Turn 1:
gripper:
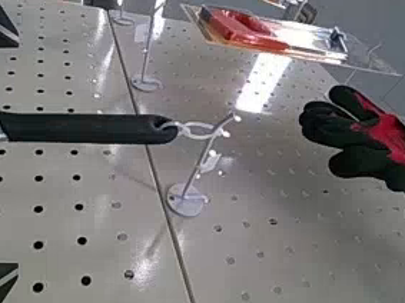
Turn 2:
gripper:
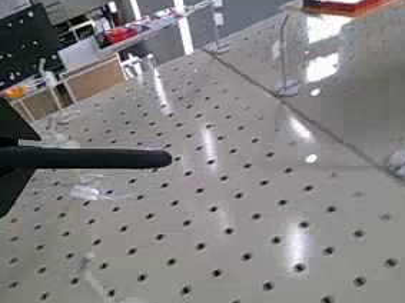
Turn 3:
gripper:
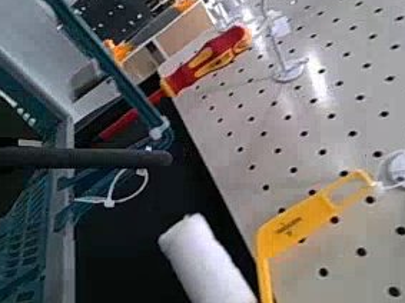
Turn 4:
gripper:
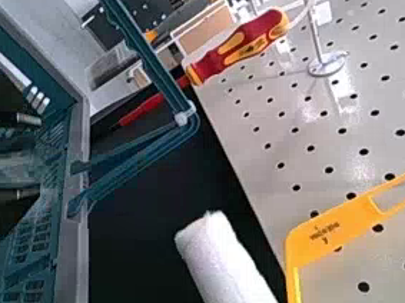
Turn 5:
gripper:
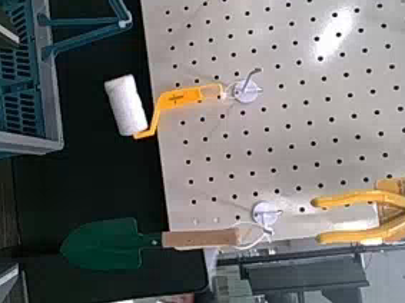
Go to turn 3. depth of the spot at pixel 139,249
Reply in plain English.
From where the picture was taken, the spot at pixel 139,249 is about 332 mm away.
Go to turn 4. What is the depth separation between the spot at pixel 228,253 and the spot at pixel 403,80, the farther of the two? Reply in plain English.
The spot at pixel 403,80 is farther from the camera than the spot at pixel 228,253 by 75 mm.
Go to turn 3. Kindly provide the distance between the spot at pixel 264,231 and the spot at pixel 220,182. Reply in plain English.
The spot at pixel 264,231 and the spot at pixel 220,182 sit about 89 mm from each other.
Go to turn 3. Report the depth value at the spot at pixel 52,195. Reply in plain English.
Seen from the camera, the spot at pixel 52,195 lies at a depth of 272 mm.
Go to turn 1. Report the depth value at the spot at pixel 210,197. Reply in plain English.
The spot at pixel 210,197 is at a depth of 283 mm.
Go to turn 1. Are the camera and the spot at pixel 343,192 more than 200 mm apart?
Yep
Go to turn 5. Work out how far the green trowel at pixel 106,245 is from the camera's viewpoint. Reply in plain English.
Seen from the camera, the green trowel at pixel 106,245 lies at a depth of 362 mm.
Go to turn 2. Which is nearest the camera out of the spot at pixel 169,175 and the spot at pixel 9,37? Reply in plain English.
When the spot at pixel 169,175 and the spot at pixel 9,37 are compared by distance to the camera, the closer is the spot at pixel 169,175.
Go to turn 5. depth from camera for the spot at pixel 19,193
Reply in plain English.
The camera depth at the spot at pixel 19,193 is 479 mm.
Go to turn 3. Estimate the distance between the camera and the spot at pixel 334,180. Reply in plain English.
Seen from the camera, the spot at pixel 334,180 lies at a depth of 265 mm.
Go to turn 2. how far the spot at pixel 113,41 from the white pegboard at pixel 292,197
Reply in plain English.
A straight line from the spot at pixel 113,41 to the white pegboard at pixel 292,197 would be 319 mm long.
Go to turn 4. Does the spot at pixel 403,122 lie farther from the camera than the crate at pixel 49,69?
Nope
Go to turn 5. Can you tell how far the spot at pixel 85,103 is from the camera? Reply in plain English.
The camera sees the spot at pixel 85,103 at a depth of 480 mm.
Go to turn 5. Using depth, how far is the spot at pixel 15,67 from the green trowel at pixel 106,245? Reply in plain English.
The real-world distance between the spot at pixel 15,67 and the green trowel at pixel 106,245 is approximately 256 mm.
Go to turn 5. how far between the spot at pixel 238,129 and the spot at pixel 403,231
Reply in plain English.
Straight-line distance, the spot at pixel 238,129 to the spot at pixel 403,231: 224 mm.
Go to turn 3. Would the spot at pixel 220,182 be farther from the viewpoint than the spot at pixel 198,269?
Yep
